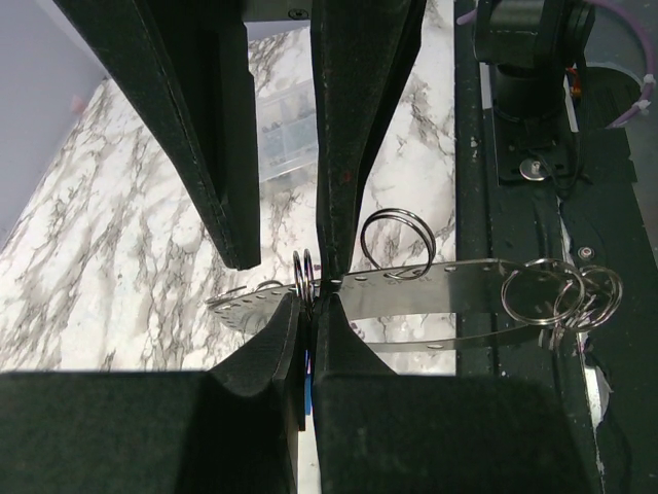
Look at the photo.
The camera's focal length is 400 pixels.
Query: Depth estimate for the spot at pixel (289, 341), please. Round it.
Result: roughly 10 cm
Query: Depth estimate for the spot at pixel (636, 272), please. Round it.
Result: roughly 32 cm
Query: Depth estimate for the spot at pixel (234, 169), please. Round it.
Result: roughly 11 cm
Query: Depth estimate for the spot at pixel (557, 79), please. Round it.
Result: roughly 37 cm
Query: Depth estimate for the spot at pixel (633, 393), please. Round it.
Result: roughly 28 cm
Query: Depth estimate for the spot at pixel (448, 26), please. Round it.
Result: roughly 55 cm
